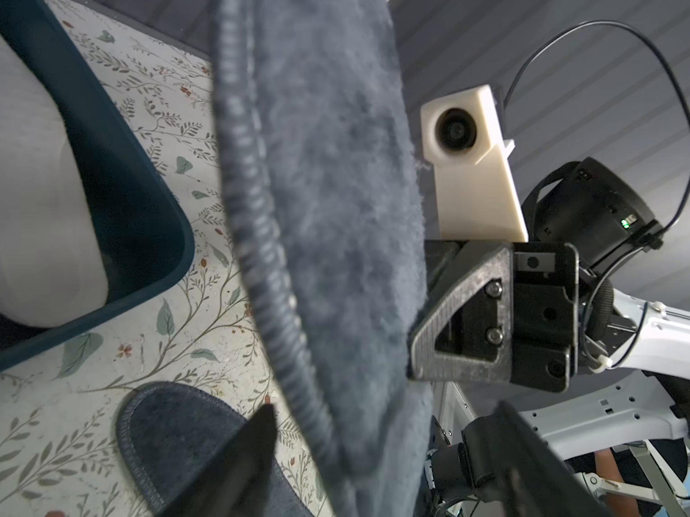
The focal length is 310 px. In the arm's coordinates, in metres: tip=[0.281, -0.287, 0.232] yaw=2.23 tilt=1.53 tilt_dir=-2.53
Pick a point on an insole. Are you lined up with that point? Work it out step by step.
Insole: pixel (40, 270)
Where the gripper would land if it went straight down: below the image
Offset right in the image: about -0.117 m
Offset up in the image: about 0.089 m
Image right, in the arm's axes = (cos(yaw), sin(yaw)) = (cos(2.23), sin(2.23)) = (-0.612, 0.790)
Image up, in the arm's axes = (-sin(yaw), cos(yaw)) = (-0.790, -0.612)
Move = offset right * image right + offset up * image up = -0.117 * (-0.612, 0.790) + 0.089 * (-0.790, -0.612) = (0.001, -0.147) m
Goal = tip + move = (0.281, -0.287) + (0.001, -0.147) = (0.282, -0.434) m
Length of the move = sqrt(0.001^2 + (-0.147)^2) = 0.147 m
Lined up (within 0.02 m)? 0.147 >= 0.02, so no
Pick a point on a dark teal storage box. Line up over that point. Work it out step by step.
Dark teal storage box: pixel (140, 221)
Where the gripper would land if it went straight down: below the image
Offset right in the image: about -0.108 m
Offset up in the image: about 0.158 m
Image right, in the arm's axes = (cos(yaw), sin(yaw)) = (cos(2.23), sin(2.23)) = (-0.612, 0.790)
Image up, in the arm's axes = (-sin(yaw), cos(yaw)) = (-0.790, -0.612)
Move = offset right * image right + offset up * image up = -0.108 * (-0.612, 0.790) + 0.158 * (-0.790, -0.612) = (-0.059, -0.182) m
Goal = tip + move = (0.281, -0.287) + (-0.059, -0.182) = (0.222, -0.469) m
Length of the move = sqrt((-0.059)^2 + (-0.182)^2) = 0.191 m
Lined up before moving (within 0.02 m)? 0.191 >= 0.02, so no
